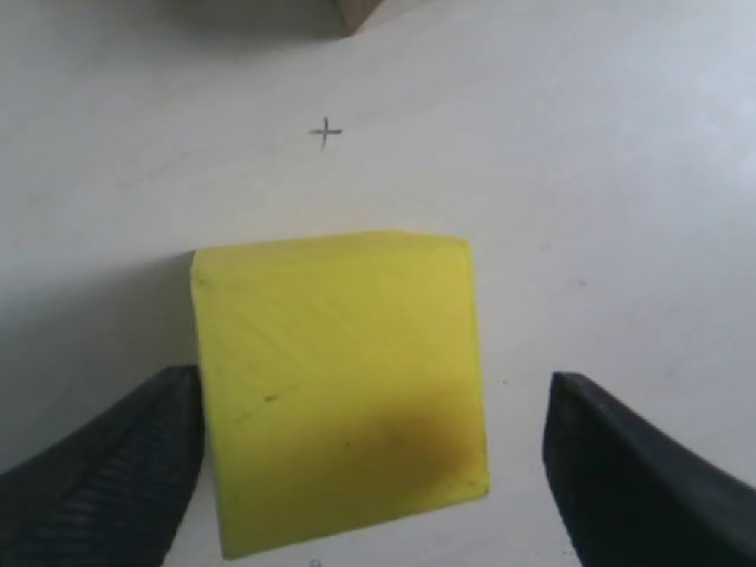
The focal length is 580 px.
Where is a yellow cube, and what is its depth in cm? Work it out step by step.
Pixel: (339, 354)
Edges: (206, 405), (478, 375)
Span in pixels = √((478 − 206)² + (405 − 375)²) = 274 px
Physical span ≈ 6.0 cm
Depth = focal length × physical span / span in pixels = 580 × 6.0 / 274 = 12.7 cm
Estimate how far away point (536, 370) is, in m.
0.21
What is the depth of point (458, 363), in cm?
13.2
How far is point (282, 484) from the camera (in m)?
0.12
